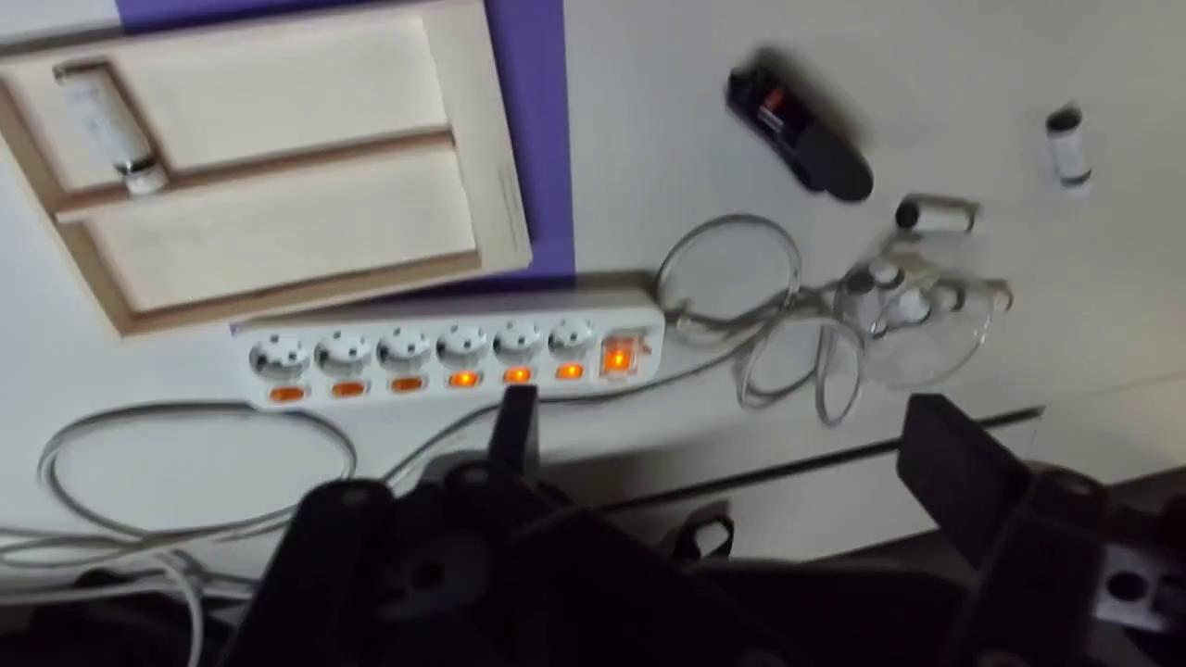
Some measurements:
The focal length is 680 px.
The small bottle at 108,124: how wide, in meters? Format: JSON
Answer:
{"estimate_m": 0.029}
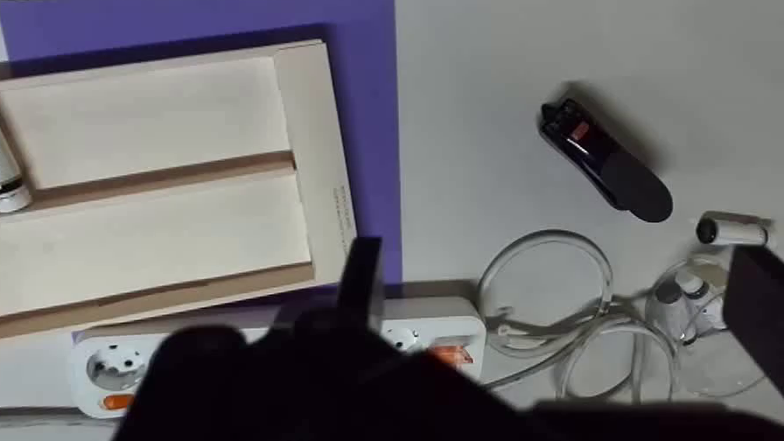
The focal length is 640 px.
The small black oblong stapler at 605,161: how wide, in meters? Format: JSON
Answer:
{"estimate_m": 0.037}
